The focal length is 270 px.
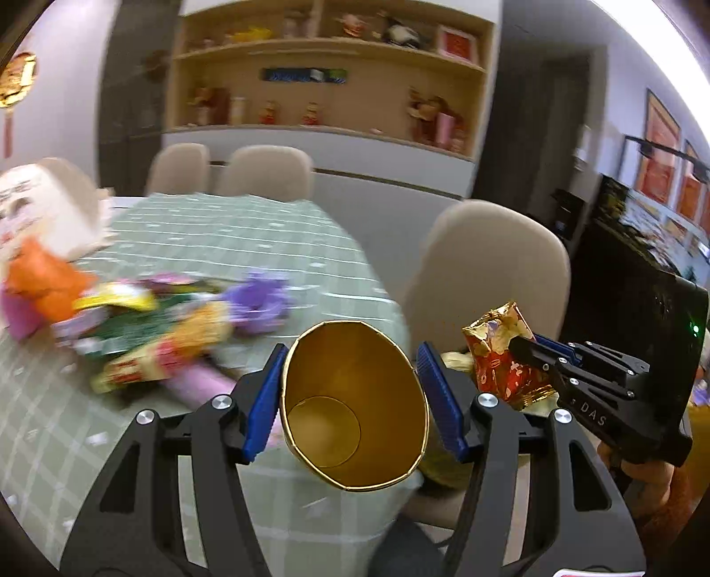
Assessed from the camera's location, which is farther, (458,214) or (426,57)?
(426,57)

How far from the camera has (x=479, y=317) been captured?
0.606m

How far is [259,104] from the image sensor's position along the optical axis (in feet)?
4.159

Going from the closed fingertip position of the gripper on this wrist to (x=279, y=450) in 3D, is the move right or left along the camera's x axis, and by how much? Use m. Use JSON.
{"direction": "left", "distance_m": 0.056}

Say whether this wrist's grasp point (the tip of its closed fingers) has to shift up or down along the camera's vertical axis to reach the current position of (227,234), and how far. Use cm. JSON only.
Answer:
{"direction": "up", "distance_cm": 12.8}

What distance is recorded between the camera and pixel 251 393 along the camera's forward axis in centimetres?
8.2

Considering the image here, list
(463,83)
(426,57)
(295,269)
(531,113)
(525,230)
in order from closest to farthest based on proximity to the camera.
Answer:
(295,269) < (525,230) < (426,57) < (463,83) < (531,113)

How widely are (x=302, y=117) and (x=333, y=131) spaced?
0.356m

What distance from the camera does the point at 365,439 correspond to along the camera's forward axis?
128mm

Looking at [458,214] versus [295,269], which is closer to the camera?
[295,269]

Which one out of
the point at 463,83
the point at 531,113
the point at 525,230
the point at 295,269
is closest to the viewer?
the point at 295,269

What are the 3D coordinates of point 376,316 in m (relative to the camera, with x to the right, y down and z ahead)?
(0.031, 0.042, 0.345)

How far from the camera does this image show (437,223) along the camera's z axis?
2.045ft

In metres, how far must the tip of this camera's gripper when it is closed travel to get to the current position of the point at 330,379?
0.025

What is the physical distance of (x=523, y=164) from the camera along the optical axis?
2.256m

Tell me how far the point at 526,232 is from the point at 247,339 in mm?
621

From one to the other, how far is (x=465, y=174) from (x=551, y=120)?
2.079 metres

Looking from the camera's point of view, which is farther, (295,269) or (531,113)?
(531,113)

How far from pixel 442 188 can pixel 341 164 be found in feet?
1.600

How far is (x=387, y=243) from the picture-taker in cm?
134.8

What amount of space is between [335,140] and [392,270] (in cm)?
71.8

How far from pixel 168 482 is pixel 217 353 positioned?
21.9cm

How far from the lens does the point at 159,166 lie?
3.354ft

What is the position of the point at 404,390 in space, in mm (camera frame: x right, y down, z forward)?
(25, 52, 122)

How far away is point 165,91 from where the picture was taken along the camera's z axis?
984mm

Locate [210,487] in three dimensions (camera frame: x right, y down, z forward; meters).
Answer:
(-0.032, 0.046, 0.042)

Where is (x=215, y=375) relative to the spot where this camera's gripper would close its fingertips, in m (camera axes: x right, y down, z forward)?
(-0.118, 0.045, 0.075)
